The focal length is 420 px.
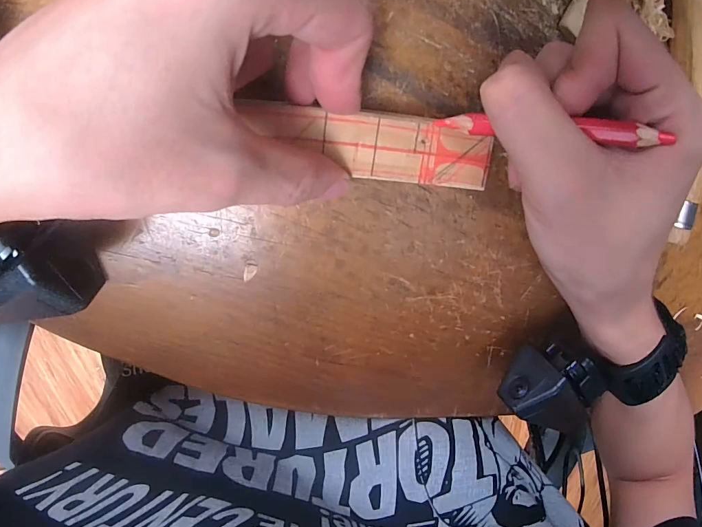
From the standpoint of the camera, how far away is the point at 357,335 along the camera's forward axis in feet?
0.633

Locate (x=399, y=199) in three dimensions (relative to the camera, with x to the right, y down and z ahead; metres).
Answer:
(0.019, -0.025, 0.165)

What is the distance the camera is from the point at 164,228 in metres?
0.158

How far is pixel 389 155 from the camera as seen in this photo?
0.474 feet

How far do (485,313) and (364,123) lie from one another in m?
0.111

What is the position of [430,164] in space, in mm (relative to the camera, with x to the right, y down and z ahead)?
(29, -35, 148)

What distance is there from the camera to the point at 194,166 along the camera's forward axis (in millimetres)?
90

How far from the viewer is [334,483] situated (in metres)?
0.220

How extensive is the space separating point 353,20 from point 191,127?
0.049 metres

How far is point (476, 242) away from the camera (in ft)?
0.587

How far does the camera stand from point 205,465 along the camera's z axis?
0.189 metres

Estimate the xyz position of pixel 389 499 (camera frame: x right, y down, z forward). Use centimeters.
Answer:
(2.5, 13.1, 20.9)

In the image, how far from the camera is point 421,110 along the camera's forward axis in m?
0.150

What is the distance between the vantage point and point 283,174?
116 mm
